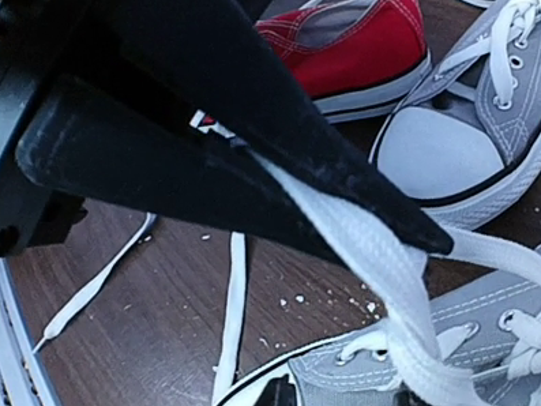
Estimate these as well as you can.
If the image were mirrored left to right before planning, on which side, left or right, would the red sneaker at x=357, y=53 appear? left
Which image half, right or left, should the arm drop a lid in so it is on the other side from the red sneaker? left
